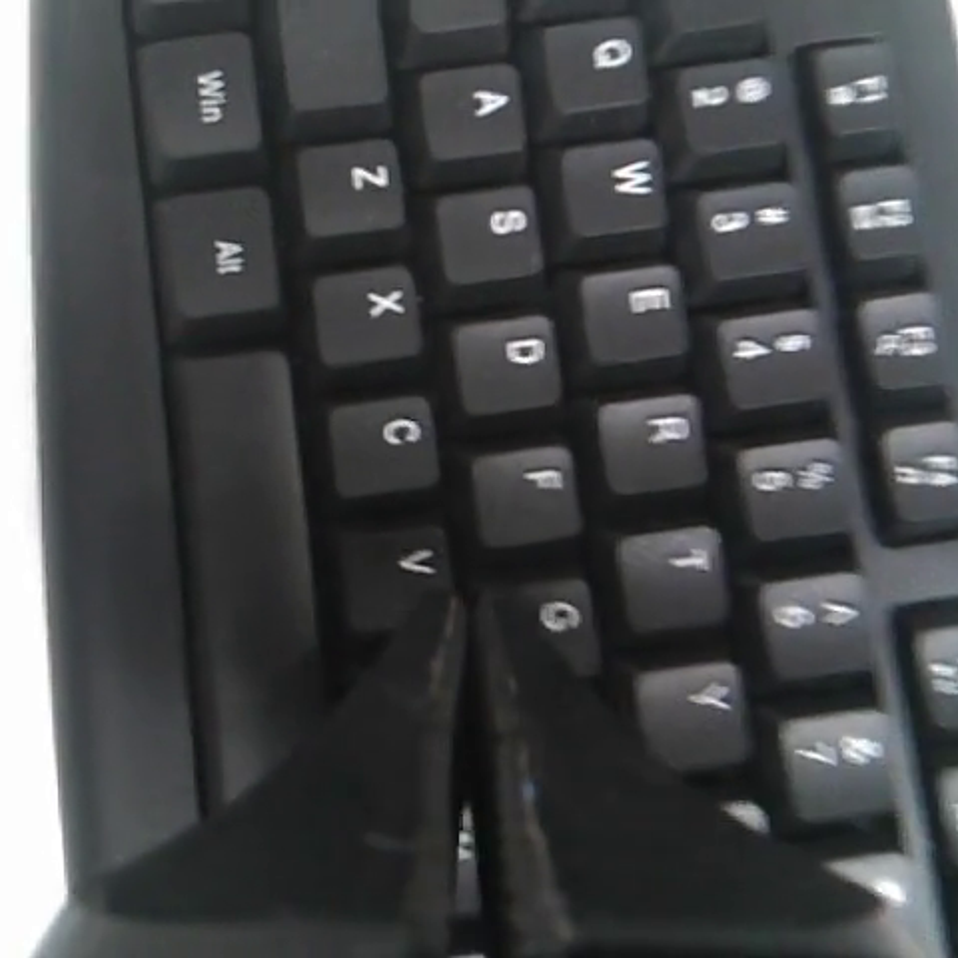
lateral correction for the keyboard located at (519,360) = 0.8 centimeters right
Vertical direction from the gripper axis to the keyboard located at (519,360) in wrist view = up
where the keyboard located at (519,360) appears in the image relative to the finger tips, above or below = above
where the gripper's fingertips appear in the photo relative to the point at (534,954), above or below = above
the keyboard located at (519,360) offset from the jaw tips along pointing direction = 3.4 centimeters
